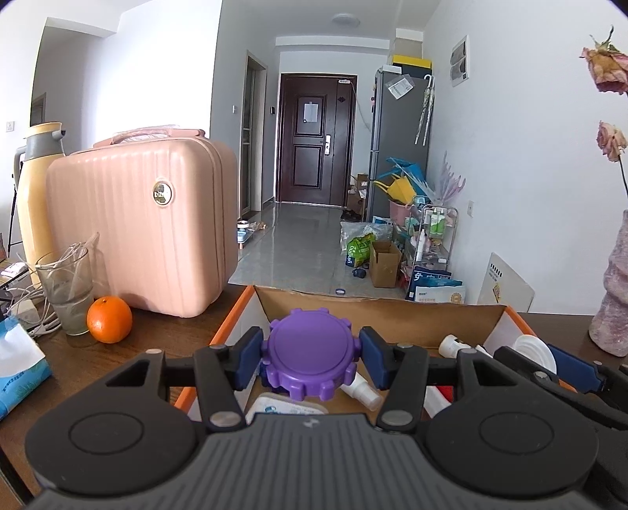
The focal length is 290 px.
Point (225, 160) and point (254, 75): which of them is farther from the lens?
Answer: Point (254, 75).
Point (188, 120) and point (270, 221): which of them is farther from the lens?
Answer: Point (270, 221).
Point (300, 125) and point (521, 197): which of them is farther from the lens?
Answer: Point (300, 125).
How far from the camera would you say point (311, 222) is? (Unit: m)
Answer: 3.72 m.
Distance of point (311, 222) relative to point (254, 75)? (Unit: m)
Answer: 2.15 m.
